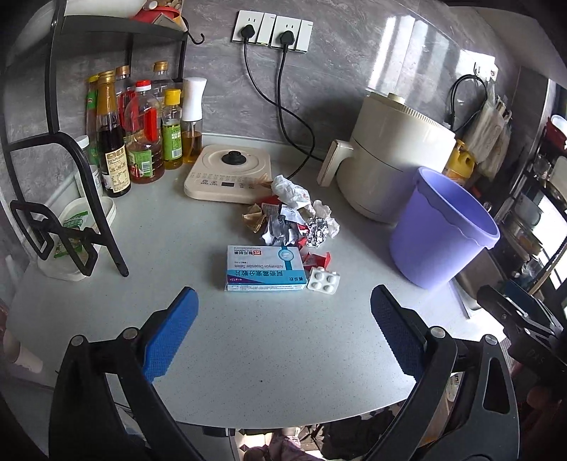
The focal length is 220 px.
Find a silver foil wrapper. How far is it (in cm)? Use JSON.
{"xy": [318, 226], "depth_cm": 34.6}
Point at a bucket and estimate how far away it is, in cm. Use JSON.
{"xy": [443, 228], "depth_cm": 25.2}
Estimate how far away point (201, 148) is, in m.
0.50
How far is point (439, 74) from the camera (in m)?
0.40
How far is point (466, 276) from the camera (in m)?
0.38
